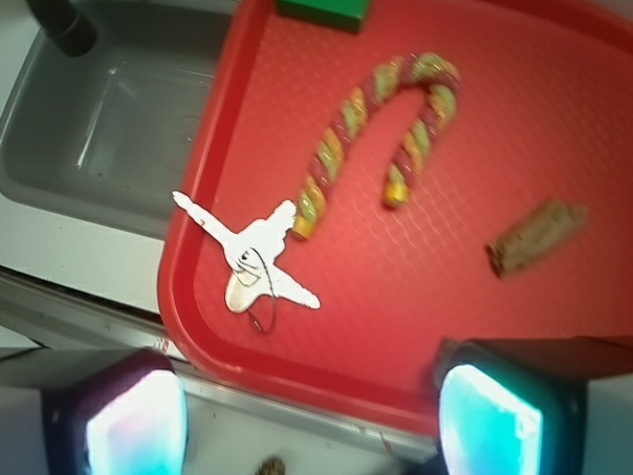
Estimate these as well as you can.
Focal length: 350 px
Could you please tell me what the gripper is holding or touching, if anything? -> The gripper does not appear to be holding anything.
Range to the spot at x=253, y=265 (cm)? -> Approx. 21 centimeters.
What's the distance between the spot at x=253, y=265 and point x=110, y=67 (cm)? -> Approx. 21 centimeters.
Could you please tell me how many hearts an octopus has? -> Three hearts
Depth of point x=23, y=104 from the viewer (cm)? -> Approx. 26 centimeters.
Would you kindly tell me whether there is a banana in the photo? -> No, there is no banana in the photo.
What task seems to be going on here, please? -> The robot seems to be getting ready to pick up one of the small items scattered on a tray.
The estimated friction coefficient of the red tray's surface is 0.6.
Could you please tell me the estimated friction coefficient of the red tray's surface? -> The estimated friction coefficient of the red tray's surface is 0.6.
Depth to point x=366, y=186, please. [cm] -> Approx. 22 centimeters.
